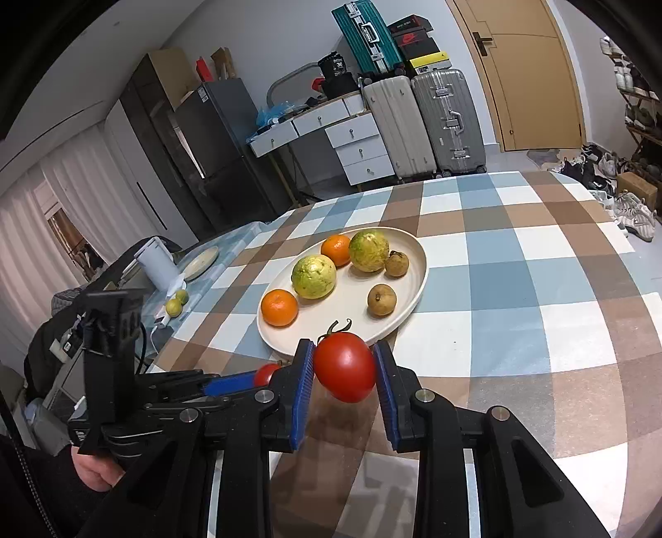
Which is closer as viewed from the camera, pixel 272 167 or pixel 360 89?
pixel 360 89

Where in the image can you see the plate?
[408, 306]

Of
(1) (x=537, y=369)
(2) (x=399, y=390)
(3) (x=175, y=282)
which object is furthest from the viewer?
(3) (x=175, y=282)

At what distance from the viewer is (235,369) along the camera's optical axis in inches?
10.40

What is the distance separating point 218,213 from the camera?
243.7 cm

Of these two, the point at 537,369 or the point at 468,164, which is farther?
the point at 468,164

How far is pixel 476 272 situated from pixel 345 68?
1.800 m

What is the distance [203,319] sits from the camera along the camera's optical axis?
1.269 ft

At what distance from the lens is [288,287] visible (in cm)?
32.9

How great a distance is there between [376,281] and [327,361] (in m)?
0.182

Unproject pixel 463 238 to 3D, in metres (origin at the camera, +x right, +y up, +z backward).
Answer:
(0.147, 0.057, -0.283)

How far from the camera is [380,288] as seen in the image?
229 mm

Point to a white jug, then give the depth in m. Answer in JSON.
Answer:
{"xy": [157, 265], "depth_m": 0.928}

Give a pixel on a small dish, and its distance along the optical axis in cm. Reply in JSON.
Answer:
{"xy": [201, 262], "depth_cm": 91.0}

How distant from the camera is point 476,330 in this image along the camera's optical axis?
188 millimetres

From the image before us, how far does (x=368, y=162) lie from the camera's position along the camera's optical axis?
1.671m

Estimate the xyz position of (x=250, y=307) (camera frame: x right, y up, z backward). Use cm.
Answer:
(-13.4, -3.2, -35.2)

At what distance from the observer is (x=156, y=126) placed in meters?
1.745

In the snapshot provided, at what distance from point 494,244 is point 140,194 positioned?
12.696 feet

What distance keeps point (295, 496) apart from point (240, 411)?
0.439 ft
